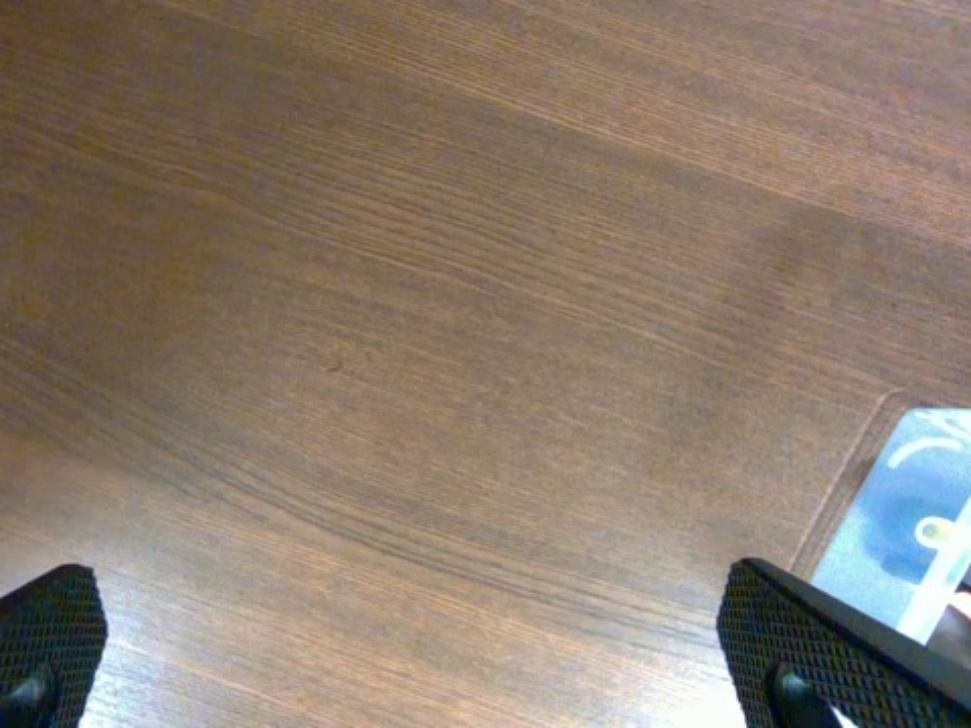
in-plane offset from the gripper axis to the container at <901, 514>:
0.273 meters right, 0.164 meters down
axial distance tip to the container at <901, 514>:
0.221 meters
